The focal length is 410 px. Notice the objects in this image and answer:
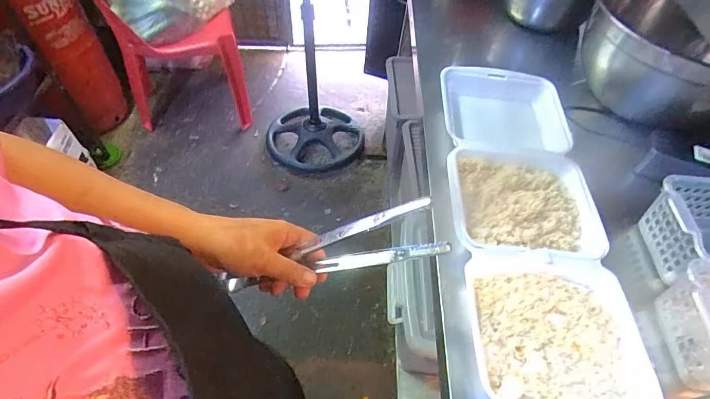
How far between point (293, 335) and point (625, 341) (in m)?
0.926

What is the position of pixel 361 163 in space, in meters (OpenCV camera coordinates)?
(0.027, -0.140, 1.576)

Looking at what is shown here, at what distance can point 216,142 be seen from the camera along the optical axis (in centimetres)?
162.0

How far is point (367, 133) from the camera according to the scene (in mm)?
1662

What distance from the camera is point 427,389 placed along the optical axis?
98.0cm

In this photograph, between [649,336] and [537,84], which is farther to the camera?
[537,84]

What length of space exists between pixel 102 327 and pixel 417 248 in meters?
0.284

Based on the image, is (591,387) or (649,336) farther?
(649,336)

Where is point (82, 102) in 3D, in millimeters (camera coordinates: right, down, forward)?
(-1069, -379, 1592)

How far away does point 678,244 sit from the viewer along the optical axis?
488 mm

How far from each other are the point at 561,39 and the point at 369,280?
2.618ft

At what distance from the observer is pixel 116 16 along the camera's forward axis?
1329mm

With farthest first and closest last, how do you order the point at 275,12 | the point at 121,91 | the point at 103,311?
the point at 275,12 → the point at 121,91 → the point at 103,311

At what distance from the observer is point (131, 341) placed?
19.9 cm

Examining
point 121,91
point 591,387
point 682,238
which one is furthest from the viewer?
point 121,91

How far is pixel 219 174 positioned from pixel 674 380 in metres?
1.546

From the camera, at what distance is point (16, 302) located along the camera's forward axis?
0.171 metres

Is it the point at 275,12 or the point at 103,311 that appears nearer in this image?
the point at 103,311

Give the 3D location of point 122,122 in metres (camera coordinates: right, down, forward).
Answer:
(-0.943, -0.311, 1.649)

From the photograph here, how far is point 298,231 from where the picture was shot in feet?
1.378

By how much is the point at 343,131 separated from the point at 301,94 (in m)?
0.353

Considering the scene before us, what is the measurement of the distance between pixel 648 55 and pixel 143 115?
1.666 meters

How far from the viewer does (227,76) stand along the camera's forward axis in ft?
5.086
